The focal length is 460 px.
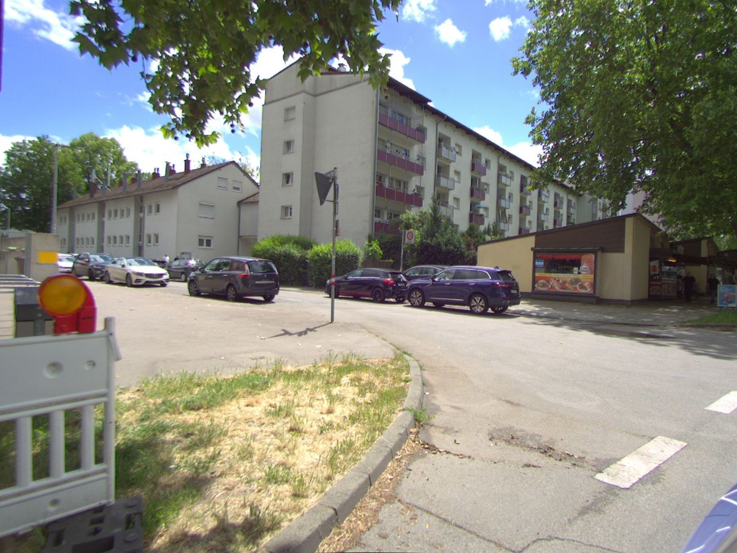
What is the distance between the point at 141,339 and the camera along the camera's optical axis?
309 inches

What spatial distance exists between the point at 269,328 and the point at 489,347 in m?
4.58

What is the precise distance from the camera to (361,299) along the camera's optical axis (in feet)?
65.2

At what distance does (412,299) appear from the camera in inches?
716

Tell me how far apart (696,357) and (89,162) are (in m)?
82.1

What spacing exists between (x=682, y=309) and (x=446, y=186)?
29.3m

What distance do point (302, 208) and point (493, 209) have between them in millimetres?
26719

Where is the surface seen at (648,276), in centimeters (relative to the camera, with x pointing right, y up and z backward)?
(1482, -2, -2419)

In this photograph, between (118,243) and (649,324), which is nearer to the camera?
(649,324)

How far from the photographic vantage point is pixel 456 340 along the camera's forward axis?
9.71m

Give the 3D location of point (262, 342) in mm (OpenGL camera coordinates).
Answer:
(-1888, -1128, -8149)

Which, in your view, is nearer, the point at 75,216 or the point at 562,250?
the point at 562,250

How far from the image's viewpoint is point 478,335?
10.4 metres

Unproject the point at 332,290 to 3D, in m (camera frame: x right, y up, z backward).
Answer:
(-1.65, -0.60, -21.22)

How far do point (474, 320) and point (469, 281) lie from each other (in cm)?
345

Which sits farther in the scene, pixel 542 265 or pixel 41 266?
pixel 542 265

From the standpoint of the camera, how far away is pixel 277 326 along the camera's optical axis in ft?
33.0

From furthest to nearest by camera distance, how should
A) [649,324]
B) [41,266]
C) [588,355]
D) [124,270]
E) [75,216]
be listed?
[75,216], [124,270], [41,266], [649,324], [588,355]

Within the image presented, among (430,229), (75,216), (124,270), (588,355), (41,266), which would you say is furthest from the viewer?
(75,216)

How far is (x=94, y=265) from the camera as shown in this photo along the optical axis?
25.9 m

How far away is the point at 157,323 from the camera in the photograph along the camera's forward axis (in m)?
9.49

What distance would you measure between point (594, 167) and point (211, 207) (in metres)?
33.0

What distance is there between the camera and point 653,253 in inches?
992
